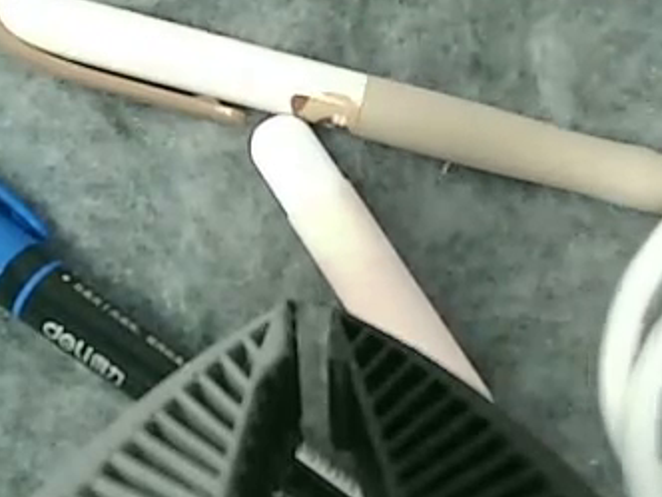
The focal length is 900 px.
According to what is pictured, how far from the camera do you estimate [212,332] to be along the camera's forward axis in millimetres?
170

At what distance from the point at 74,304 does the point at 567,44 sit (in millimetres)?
106

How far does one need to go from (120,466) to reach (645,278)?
0.102m

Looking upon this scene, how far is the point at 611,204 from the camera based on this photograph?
0.174 metres

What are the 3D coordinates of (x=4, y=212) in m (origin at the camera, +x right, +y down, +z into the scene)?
(-0.060, -0.007, 0.170)

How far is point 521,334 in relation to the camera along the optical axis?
0.172 meters

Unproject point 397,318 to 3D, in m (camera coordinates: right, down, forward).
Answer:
(0.012, 0.012, 0.159)

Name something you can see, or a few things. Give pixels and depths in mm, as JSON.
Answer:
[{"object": "white pen", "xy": [361, 258], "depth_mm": 161}, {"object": "beige pen", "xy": [302, 98], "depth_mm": 169}]

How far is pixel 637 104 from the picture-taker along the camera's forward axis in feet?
0.577

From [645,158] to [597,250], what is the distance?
0.020m

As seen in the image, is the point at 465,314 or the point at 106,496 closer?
the point at 106,496

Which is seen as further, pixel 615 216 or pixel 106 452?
pixel 615 216

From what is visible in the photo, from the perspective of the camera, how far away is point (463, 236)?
0.572 feet

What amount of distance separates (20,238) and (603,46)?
11.7cm

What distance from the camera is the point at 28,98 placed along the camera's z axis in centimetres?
17.6

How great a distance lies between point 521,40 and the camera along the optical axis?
17.8 centimetres

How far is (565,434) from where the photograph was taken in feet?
0.556
